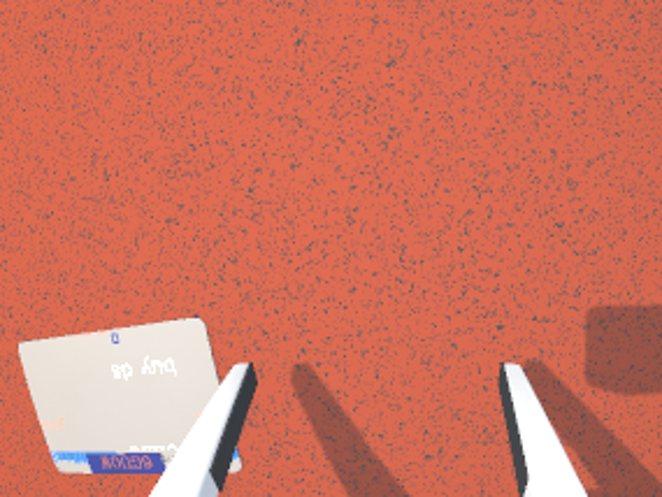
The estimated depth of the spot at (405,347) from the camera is 5.5 in.
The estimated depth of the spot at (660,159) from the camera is 4.8 in.
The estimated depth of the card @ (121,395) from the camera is 6.0 in.
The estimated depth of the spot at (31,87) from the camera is 6.0 in.
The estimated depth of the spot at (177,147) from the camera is 5.7 in.
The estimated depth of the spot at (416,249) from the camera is 5.4 in.
